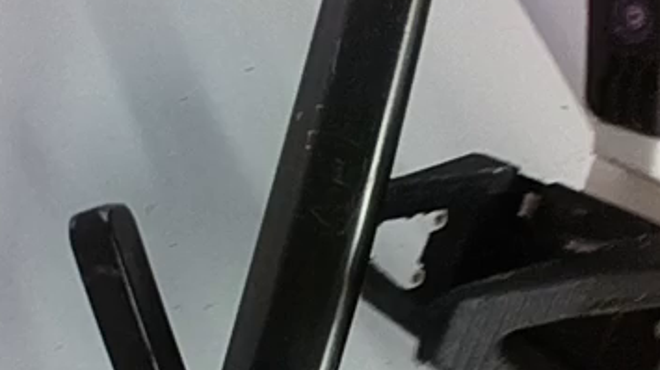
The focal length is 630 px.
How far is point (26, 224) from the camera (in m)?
0.315
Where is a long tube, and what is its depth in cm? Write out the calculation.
Pixel: (303, 285)
Edges: (296, 103), (398, 131)
Size in the image = √((398 − 296)² + (131 − 103)²) = 106 px
Real size ≈ 2.5 cm
Distance = focal length × real size ÷ size in the image = 630 × 2.5 ÷ 106 = 14.9 cm
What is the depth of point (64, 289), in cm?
31.3
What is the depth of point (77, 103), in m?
0.350
